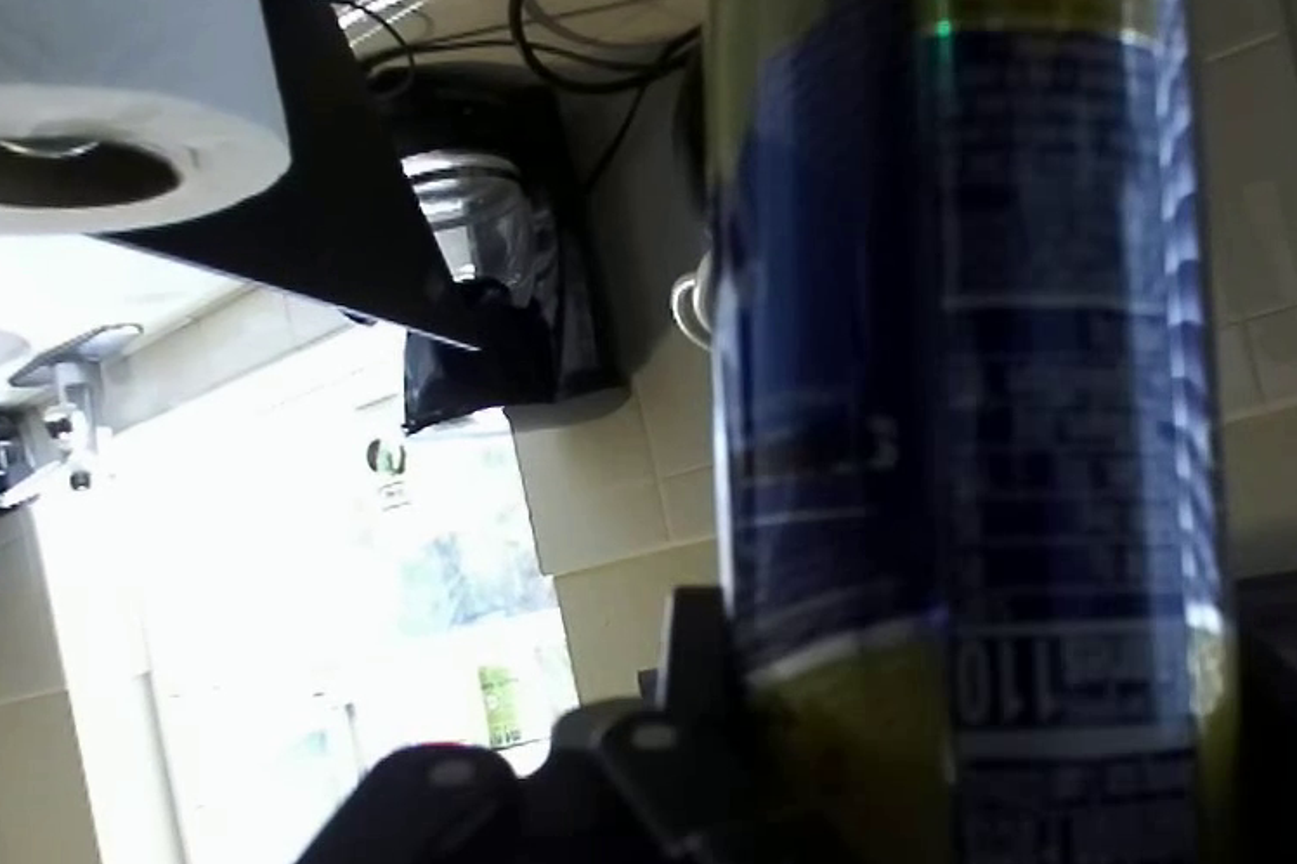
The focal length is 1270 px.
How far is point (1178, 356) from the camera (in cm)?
12.4
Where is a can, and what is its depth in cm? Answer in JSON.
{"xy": [964, 392], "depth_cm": 12.1}
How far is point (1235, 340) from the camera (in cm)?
74.6
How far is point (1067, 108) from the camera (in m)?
0.122
